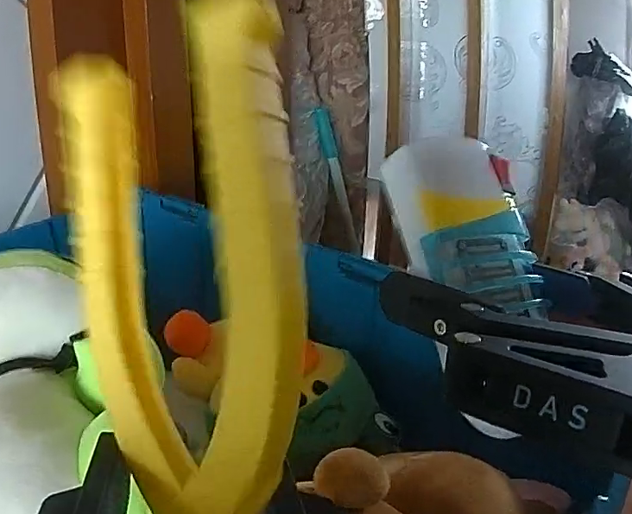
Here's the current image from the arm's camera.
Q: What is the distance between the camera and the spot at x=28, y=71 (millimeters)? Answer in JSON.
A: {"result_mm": 632}
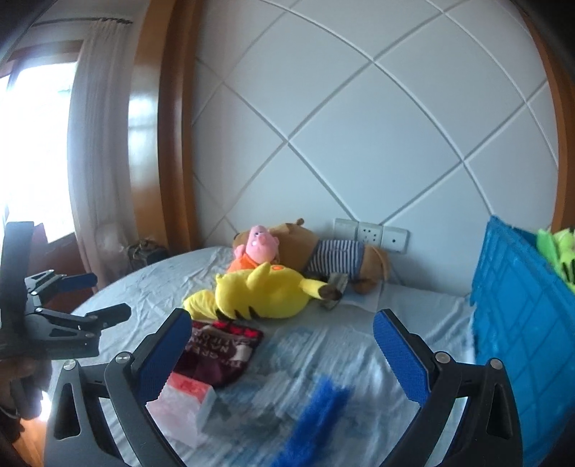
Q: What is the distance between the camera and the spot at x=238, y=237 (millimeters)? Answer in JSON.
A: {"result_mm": 736}
